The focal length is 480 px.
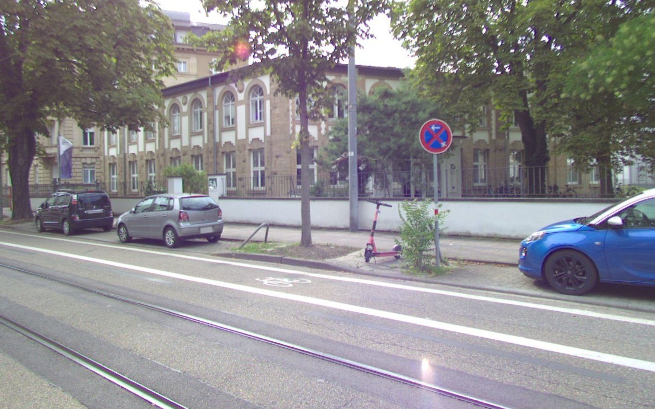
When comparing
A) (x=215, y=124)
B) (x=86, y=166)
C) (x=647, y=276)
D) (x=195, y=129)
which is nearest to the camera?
(x=647, y=276)

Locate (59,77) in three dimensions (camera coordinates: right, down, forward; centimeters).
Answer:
(-1071, -493, 1806)

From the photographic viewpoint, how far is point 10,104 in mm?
20895

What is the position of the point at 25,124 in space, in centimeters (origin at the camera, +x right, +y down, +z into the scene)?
(-1385, -354, 2071)

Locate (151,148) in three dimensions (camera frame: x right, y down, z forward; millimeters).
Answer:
(-12542, -3840, 32857)

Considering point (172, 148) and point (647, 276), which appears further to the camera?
point (172, 148)

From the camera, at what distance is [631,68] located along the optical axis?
14964mm

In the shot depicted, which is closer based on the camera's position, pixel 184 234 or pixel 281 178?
pixel 184 234

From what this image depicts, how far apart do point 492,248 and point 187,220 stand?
25.0 ft

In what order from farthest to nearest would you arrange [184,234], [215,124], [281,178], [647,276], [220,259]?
[215,124]
[281,178]
[184,234]
[220,259]
[647,276]

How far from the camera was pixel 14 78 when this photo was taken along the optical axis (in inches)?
857

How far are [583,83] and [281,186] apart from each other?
14287mm

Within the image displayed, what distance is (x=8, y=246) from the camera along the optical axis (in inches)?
523

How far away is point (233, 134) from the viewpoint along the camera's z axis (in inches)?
1078

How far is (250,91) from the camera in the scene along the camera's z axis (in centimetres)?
2644

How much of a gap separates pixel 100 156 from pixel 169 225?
28.6m

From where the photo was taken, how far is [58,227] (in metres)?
17.2

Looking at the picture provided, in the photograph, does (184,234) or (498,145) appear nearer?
(184,234)

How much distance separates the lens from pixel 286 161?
82.4ft

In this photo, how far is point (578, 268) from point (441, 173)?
73.0 ft

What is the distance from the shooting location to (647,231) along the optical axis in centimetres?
631

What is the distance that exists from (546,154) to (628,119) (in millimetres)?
4810

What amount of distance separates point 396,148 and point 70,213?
1266cm
